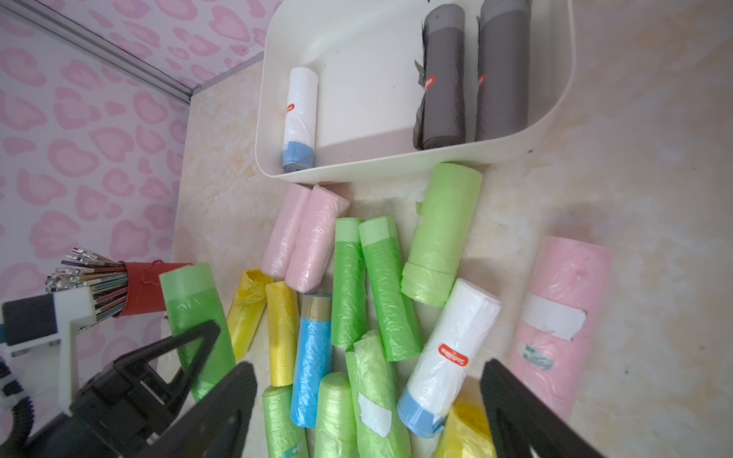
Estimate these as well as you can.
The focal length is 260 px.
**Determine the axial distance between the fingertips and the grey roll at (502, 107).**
20.0 cm.

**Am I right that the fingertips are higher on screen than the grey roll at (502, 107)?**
No.

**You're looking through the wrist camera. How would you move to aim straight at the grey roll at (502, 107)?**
12.8 cm to the right; 7.6 cm up.

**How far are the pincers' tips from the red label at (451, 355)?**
17.8 cm.

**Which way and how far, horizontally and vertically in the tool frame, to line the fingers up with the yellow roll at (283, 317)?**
11.1 cm to the left; 17.0 cm down.

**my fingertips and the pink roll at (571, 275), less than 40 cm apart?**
Yes.

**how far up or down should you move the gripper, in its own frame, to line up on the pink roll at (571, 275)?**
2.9 cm down.

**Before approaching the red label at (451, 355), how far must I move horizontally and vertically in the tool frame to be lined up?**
8.2 cm to the right; 11.8 cm down.

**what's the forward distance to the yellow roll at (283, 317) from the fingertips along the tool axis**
20.2 cm.

